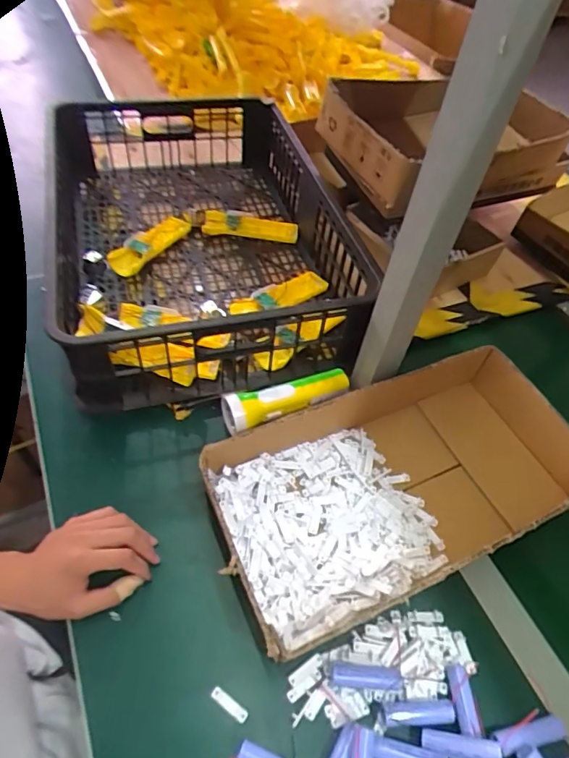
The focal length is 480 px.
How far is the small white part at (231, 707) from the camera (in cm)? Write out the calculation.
Edge pixels: (212, 690), (246, 720)
True span ≈ 4.2 cm
Apparent span = √((246 − 212)² + (720 − 690)²) = 45 px
Depth = focal length × true span / apparent span = 480 × 4.2 / 45 = 44.8 cm
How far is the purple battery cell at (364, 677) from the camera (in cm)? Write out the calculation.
Edge pixels: (327, 672), (402, 681)
True span ≈ 7.2 cm
Apparent span = √((402 − 327)² + (681 − 672)²) = 76 px
Depth = focal length × true span / apparent span = 480 × 7.2 / 76 = 45.5 cm
